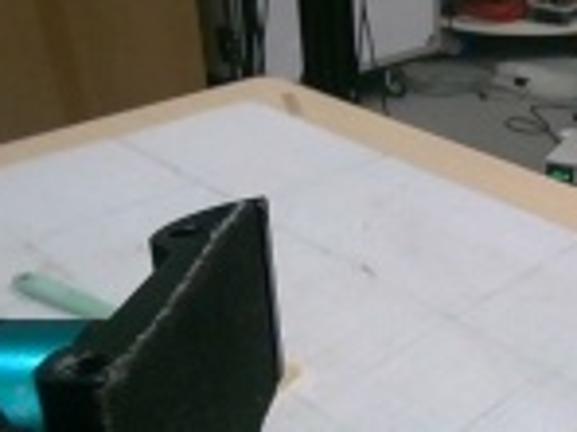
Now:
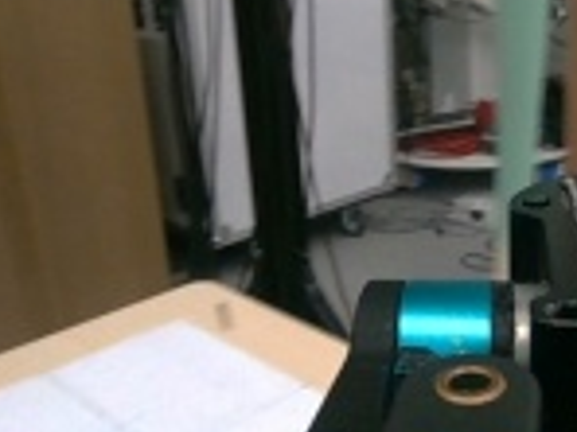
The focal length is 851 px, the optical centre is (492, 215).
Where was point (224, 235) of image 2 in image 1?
hidden
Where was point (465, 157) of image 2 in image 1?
[508, 24]
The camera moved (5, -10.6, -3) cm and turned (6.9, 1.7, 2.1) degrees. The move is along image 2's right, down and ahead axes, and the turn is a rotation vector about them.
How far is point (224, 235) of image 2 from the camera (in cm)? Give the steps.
Match in image 1: hidden, so can't triangulate
Estimated depth ≈ 234.8 cm
